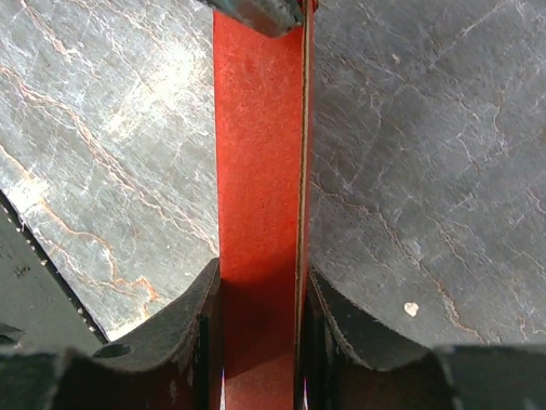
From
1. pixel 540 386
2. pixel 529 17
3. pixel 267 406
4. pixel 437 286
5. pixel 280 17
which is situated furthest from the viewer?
pixel 437 286

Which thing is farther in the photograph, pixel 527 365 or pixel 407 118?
pixel 407 118

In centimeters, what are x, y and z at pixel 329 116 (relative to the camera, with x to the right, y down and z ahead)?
(2.4, -3.8, 18.4)

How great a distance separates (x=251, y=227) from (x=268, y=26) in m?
0.052

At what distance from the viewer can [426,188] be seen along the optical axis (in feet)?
0.605

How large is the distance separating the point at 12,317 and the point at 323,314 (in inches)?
8.40

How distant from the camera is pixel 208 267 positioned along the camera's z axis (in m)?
0.133

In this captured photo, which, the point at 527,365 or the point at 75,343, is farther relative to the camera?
the point at 75,343

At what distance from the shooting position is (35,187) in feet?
0.702

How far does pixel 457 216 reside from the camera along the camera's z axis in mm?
185

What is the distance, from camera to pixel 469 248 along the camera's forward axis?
0.614ft

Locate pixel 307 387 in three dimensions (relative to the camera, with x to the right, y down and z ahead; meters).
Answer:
(0.009, 0.047, 0.107)

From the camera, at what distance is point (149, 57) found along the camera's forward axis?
0.190 meters

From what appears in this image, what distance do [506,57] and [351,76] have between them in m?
0.061

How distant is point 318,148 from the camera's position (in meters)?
0.188

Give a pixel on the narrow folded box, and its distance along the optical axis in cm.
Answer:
(261,150), 11.1 cm

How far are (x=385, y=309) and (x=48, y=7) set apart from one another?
0.689 feet

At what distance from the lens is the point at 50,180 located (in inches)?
8.33
